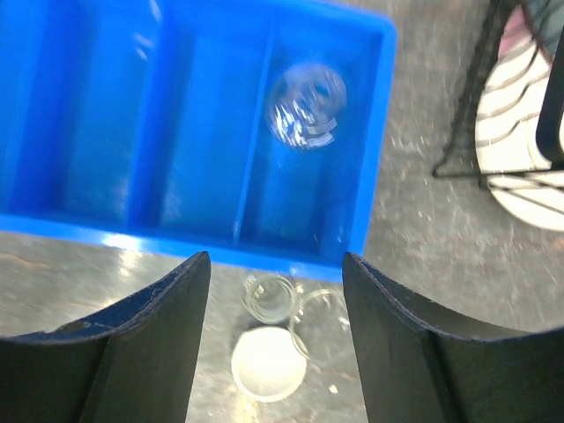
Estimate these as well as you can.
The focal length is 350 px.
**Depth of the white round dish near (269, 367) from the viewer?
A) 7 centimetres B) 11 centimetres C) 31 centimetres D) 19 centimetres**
C

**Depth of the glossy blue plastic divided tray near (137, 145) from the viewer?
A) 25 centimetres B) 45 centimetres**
A

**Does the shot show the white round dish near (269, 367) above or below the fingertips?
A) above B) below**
B

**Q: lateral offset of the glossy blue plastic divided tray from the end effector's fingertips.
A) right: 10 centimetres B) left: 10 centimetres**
B

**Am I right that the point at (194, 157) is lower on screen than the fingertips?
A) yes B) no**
B

